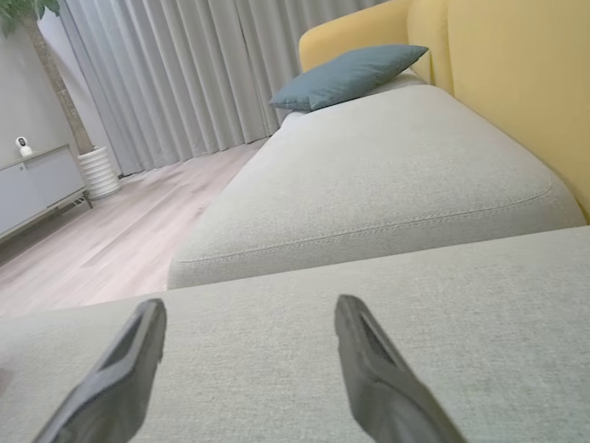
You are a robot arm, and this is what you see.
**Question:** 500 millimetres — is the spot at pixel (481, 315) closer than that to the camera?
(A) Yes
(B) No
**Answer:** A

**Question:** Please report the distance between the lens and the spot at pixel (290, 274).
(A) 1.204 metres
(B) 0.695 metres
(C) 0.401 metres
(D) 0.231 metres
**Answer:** C

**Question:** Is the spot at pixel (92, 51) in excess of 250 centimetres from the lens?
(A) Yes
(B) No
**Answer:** A

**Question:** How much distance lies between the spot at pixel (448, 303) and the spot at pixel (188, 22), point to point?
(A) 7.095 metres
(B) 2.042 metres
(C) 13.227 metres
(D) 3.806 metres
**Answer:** D

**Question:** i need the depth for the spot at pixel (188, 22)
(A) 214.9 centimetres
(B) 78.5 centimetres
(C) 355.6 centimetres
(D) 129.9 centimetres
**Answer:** C

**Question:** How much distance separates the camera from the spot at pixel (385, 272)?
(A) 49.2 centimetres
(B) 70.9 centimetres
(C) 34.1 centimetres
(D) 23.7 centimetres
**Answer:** C

